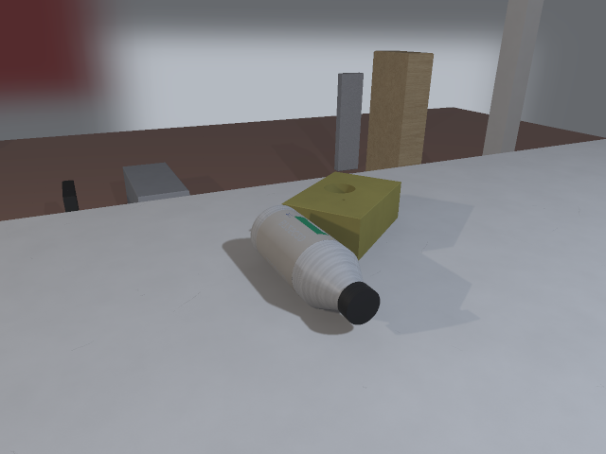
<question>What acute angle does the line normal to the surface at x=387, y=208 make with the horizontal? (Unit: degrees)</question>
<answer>0°</answer>
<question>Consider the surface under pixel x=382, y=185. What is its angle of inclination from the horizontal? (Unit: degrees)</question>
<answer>0°</answer>
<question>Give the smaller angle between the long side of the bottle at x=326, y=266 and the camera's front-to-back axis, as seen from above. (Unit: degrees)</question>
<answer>28°</answer>
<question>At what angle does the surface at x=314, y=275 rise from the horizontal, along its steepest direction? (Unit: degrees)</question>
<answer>62°</answer>
